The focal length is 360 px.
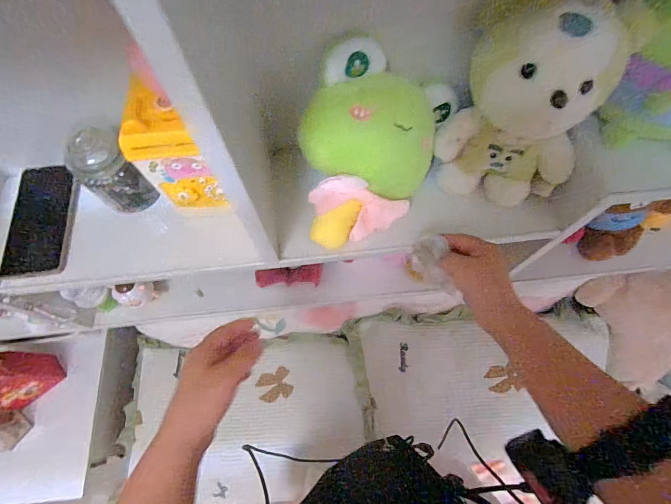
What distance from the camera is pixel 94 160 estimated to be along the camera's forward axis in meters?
0.436

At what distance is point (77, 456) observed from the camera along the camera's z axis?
41.79 inches

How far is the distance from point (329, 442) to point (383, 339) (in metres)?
0.345

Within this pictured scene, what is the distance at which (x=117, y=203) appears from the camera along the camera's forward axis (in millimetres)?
487

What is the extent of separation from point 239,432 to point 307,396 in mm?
216

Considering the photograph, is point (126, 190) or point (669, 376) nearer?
point (126, 190)

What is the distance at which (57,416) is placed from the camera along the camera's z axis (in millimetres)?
1010

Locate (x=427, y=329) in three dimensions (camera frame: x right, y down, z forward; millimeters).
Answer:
(260, 218, 1008)

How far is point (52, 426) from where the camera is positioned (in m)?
1.010

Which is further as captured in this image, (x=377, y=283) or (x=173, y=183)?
(x=377, y=283)

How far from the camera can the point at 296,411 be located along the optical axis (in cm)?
108.1

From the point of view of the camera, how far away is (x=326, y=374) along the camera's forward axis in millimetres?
1095

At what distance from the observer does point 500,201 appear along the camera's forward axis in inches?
19.83

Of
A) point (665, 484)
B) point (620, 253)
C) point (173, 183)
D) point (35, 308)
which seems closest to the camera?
point (665, 484)

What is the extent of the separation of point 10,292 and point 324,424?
84.9 cm

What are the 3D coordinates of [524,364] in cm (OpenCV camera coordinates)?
(17.3, 10.3, 32.7)

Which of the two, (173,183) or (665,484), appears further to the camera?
(173,183)

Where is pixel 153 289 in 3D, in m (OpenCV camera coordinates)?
(-0.355, 0.074, 0.696)

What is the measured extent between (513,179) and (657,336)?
0.964 meters

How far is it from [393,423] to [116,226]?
90.6 centimetres

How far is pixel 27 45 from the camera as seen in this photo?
0.588 m

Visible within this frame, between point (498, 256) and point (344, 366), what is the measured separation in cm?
81.5

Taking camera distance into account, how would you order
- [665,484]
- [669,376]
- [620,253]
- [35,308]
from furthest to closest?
[669,376] > [620,253] > [35,308] > [665,484]
